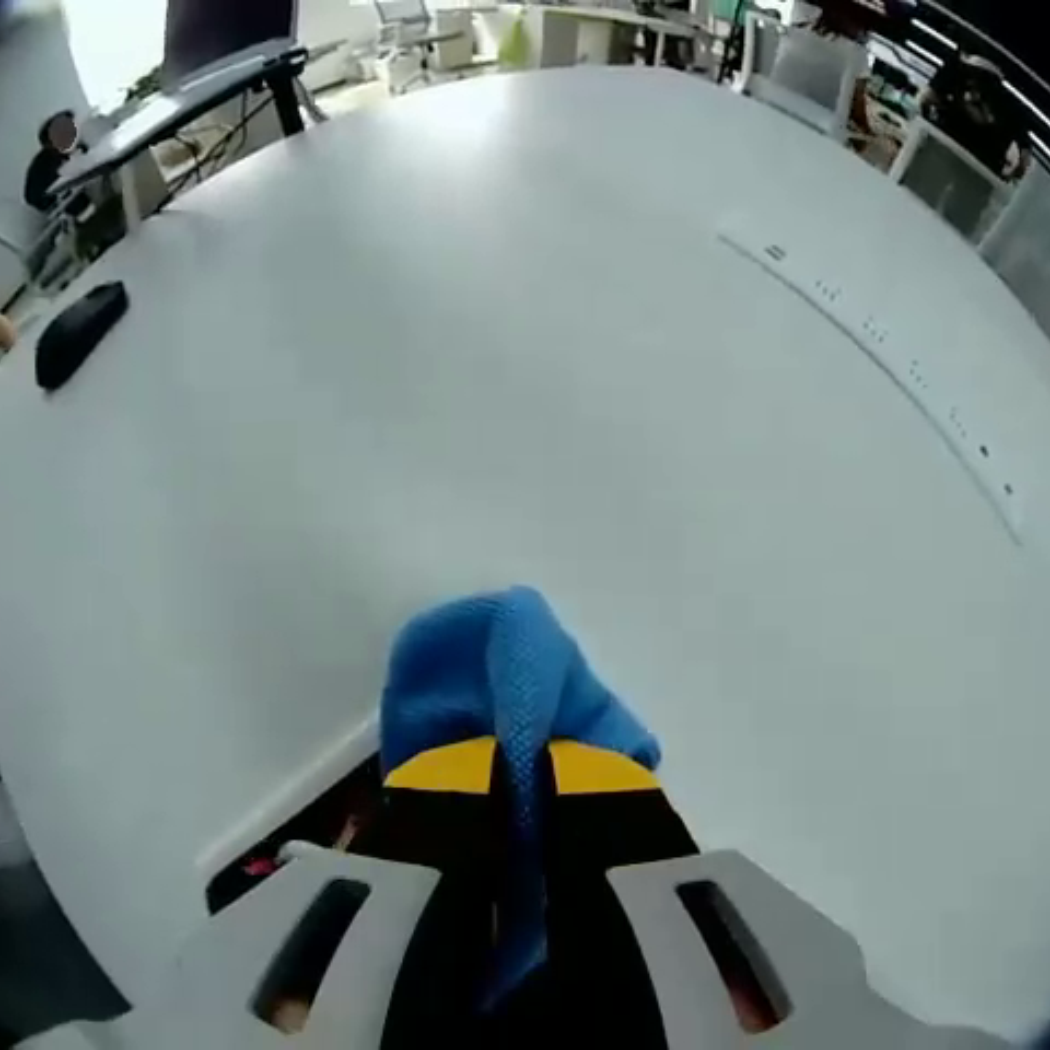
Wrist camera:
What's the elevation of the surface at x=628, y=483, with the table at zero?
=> 0.0 centimetres
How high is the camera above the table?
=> 15.3 centimetres
